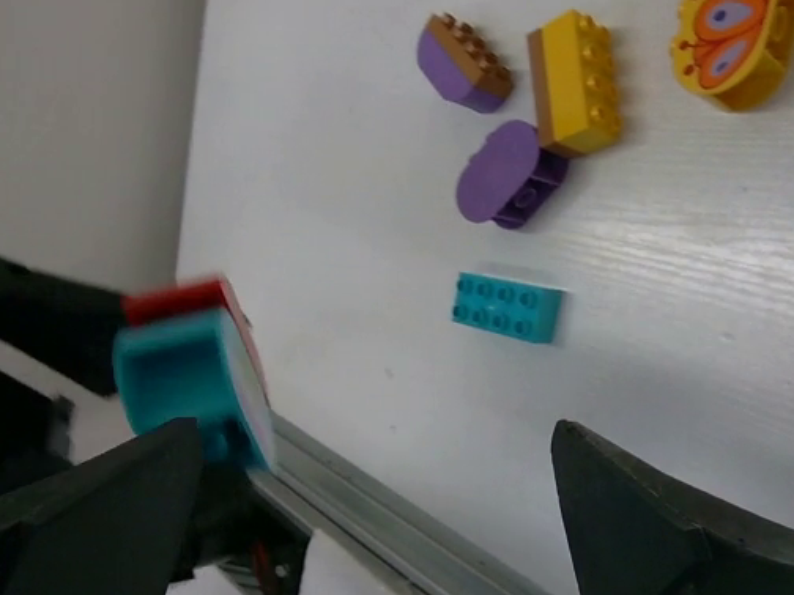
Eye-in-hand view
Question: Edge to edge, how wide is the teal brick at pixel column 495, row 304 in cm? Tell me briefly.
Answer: Around 3.1 centimetres across.

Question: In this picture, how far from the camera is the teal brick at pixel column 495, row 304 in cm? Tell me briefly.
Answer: Roughly 36.2 centimetres from the viewpoint.

